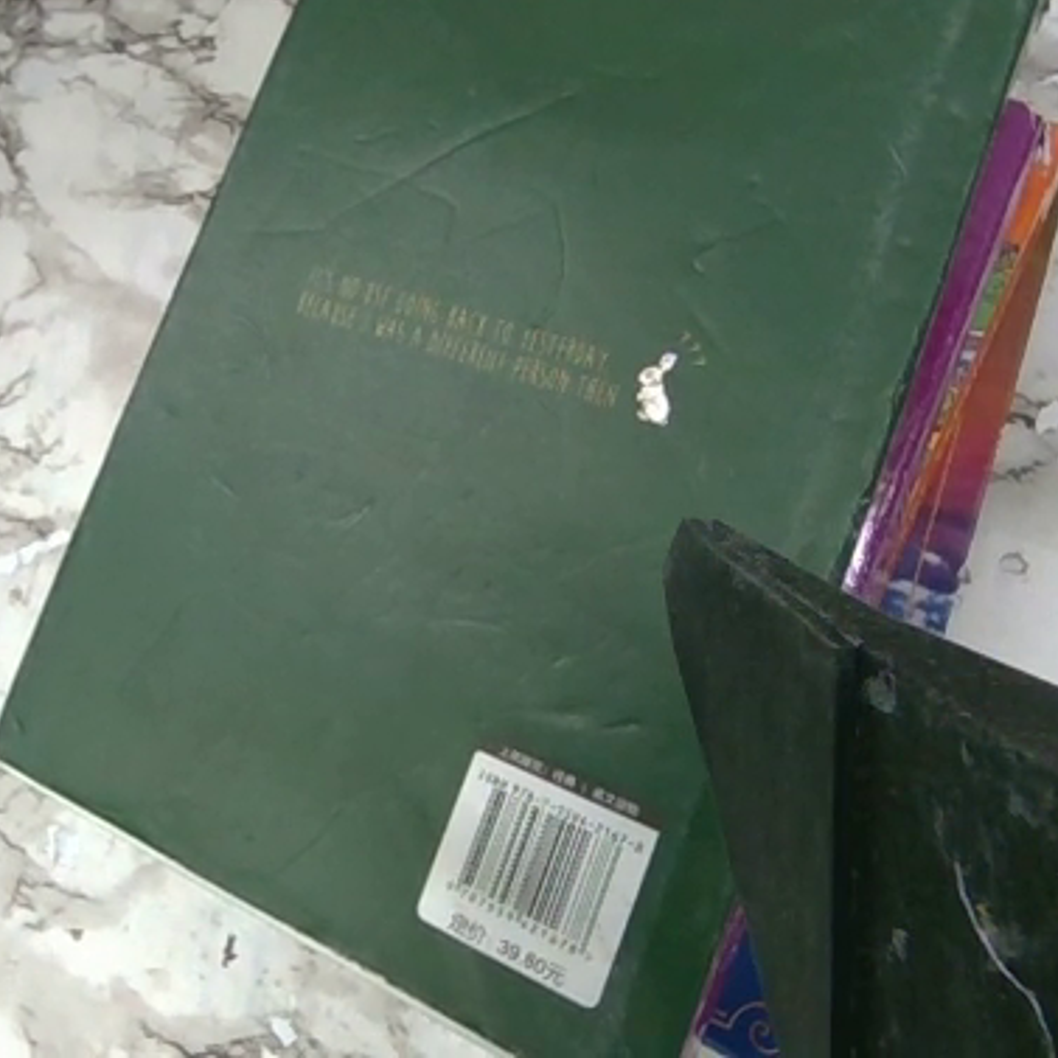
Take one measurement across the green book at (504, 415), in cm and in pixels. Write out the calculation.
True size ≈ 14.7 cm
Endpoints: (173, 303), (853, 534)
Apparent size = √((853 − 173)² + (534 − 303)²) = 718 px
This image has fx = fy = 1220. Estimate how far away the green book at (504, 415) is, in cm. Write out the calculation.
Depth = focal length × true size / apparent size = 1220 × 14.7 / 718 = 25.0 cm
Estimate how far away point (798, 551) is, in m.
0.21
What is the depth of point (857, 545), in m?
0.21
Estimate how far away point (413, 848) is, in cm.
22.1
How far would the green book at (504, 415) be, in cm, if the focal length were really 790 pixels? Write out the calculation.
Depth = focal length × true size / apparent size = 790 × 14.7 / 718 = 16.2 cm
